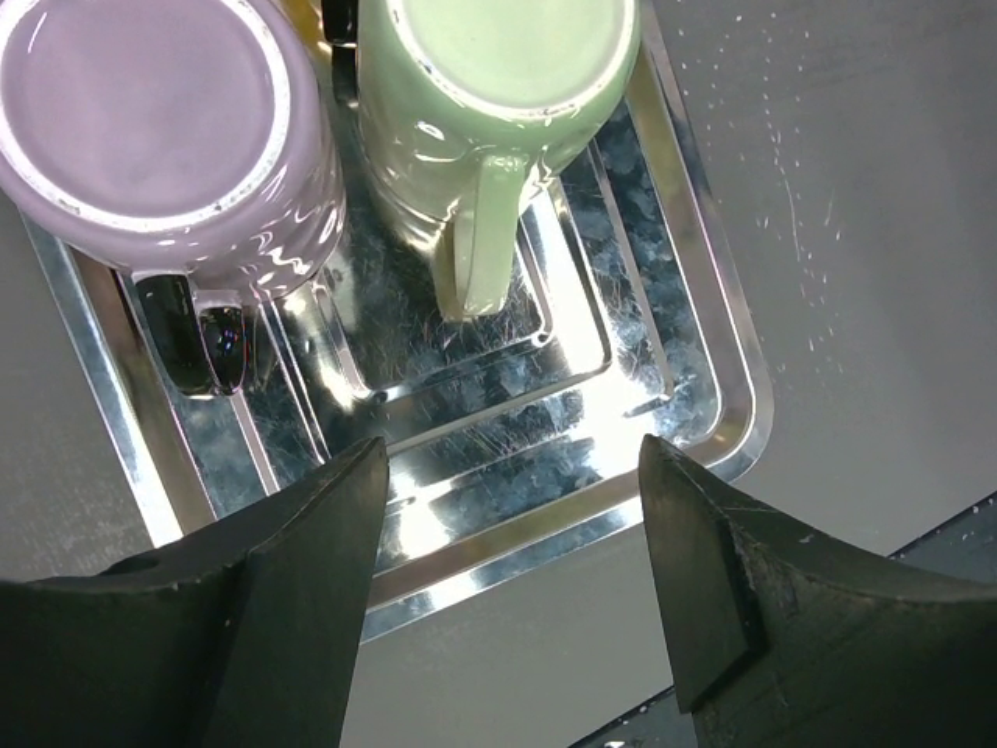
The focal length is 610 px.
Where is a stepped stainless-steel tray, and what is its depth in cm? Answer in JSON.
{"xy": [514, 413], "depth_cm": 25.9}
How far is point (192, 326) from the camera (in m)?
0.172
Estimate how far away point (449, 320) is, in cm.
25.3
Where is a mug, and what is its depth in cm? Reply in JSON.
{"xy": [167, 144], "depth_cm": 15.1}
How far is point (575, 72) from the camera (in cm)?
17.0
